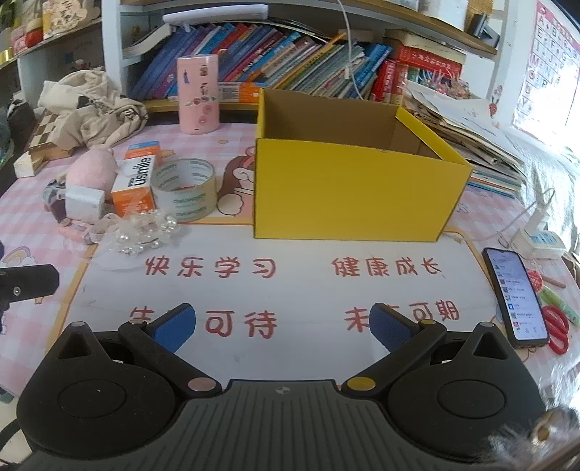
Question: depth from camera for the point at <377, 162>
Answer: The distance from the camera to the point at <377, 162> is 23.4 centimetres.

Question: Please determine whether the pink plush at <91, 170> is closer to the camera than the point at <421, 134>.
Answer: yes

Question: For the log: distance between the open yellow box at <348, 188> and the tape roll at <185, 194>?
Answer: A straight line from the open yellow box at <348, 188> to the tape roll at <185, 194> would be 17.4 centimetres long.

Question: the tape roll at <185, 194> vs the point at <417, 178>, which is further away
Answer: In terms of distance to the camera, between the tape roll at <185, 194> and the point at <417, 178> the larger belongs to the tape roll at <185, 194>.

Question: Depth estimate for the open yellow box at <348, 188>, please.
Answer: The z-distance from the camera to the open yellow box at <348, 188> is 25.5 centimetres.

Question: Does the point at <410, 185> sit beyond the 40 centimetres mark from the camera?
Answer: no

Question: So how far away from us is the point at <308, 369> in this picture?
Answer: Relative to the camera, the point at <308, 369> sits at a depth of 19.9 centimetres.

